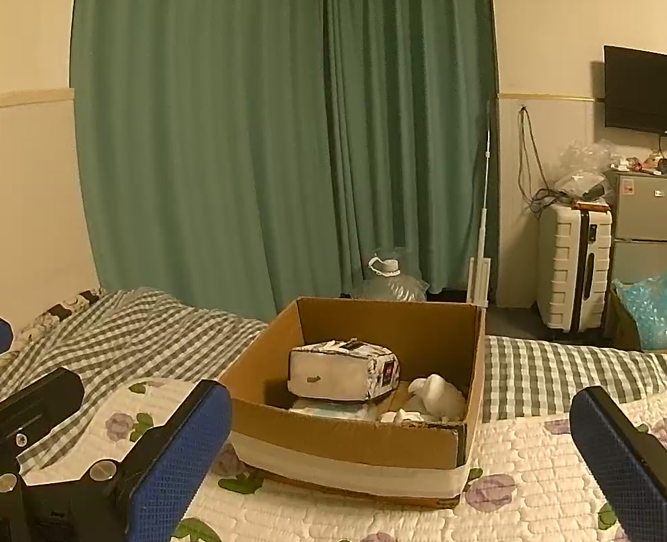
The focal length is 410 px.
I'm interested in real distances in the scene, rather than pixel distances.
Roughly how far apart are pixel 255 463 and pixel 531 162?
200.7cm

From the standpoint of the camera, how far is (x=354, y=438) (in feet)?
0.928

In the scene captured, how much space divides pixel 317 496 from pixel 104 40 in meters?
1.101

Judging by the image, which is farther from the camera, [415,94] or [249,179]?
[415,94]

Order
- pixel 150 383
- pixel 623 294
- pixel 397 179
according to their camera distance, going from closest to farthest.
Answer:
1. pixel 150 383
2. pixel 623 294
3. pixel 397 179

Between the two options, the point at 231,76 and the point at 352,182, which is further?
the point at 352,182

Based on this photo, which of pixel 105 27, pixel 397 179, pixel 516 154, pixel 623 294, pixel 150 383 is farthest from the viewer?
pixel 397 179

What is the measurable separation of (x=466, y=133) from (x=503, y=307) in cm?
99.3

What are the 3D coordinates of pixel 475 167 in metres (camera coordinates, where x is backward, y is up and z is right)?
(-2.037, 0.562, 0.754)

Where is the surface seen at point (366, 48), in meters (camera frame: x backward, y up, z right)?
(-2.029, 1.243, 0.143)

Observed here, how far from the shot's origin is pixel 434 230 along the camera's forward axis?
218.6 centimetres

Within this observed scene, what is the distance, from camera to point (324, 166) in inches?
85.41

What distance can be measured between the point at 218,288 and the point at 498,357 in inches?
43.41

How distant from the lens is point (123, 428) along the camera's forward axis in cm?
42.7

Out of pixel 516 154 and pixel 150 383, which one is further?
pixel 516 154

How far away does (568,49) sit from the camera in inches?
62.68

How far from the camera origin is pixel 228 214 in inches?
56.54

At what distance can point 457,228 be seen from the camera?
2162mm

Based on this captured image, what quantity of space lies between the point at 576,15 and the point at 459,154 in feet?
3.387

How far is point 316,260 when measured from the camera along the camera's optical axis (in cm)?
211.3

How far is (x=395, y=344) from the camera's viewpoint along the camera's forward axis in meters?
0.454

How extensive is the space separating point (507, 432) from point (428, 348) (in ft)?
0.425

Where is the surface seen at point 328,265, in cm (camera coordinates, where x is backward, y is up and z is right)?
(-224.3, 2.9, -2.8)
